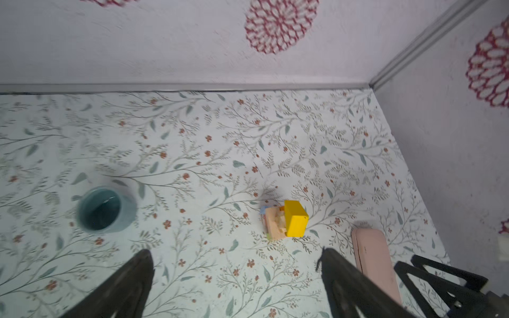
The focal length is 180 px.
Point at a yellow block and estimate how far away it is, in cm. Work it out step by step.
Position in the image: (295, 215)
Endpoints: (285, 218), (308, 218)
Span in pixels = 308 - 285 = 23 px
True span ≈ 3.7 cm
Depth = focal length · true span / span in pixels = 180 · 3.7 / 23 = 29.0 cm
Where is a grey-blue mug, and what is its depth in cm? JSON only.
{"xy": [106, 207], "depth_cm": 37.0}
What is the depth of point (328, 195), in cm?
47.6
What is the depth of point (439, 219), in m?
0.54
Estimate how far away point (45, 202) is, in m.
0.36
